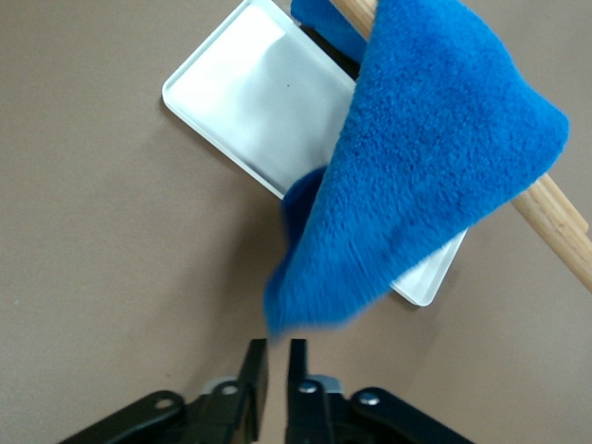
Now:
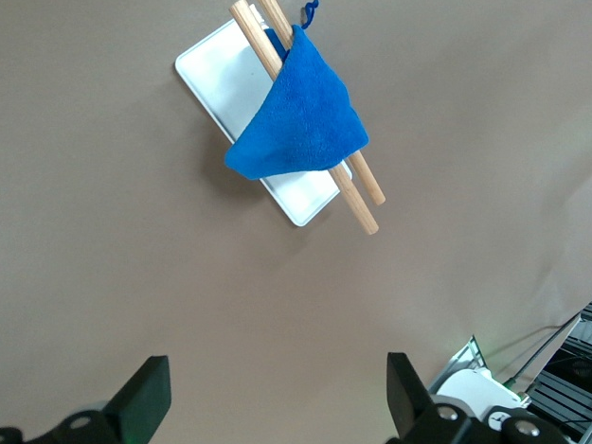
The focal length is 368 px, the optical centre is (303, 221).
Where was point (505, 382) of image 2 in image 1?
out of view
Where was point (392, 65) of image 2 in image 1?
hidden
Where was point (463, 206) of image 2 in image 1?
out of view
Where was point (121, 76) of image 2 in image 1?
[75, 139]
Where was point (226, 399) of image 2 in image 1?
out of view
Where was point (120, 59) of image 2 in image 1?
[67, 111]
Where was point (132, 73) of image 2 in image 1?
[92, 130]
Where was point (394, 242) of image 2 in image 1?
[558, 285]
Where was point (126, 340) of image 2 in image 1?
out of view
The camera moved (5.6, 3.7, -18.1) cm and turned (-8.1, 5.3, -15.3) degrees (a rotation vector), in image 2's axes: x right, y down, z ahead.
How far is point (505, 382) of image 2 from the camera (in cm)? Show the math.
Match in image 1: out of view, so can't triangulate
Depth ≈ 76.5 cm
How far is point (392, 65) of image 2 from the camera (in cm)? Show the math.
Match in image 1: hidden, so can't triangulate
Depth ≈ 51.3 cm
